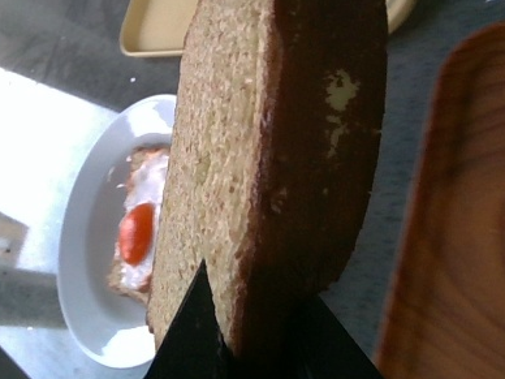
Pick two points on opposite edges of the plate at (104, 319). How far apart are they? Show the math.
Physical span ~ 19.3 cm
Opposite edges: (101, 364), (122, 112)
Apparent span = sqrt((122 - 101)**2 + (364 - 112)**2) = 253 px
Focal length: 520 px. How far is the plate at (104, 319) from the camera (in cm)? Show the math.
Depth = focal length * physical span / apparent span = 520 * 19.3 / 253 = 39.7 cm
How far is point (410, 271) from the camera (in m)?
0.248
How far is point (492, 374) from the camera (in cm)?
21.3
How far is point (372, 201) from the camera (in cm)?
27.7
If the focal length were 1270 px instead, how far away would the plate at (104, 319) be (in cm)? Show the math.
Depth = focal length * physical span / apparent span = 1270 * 19.3 / 253 = 96.9 cm
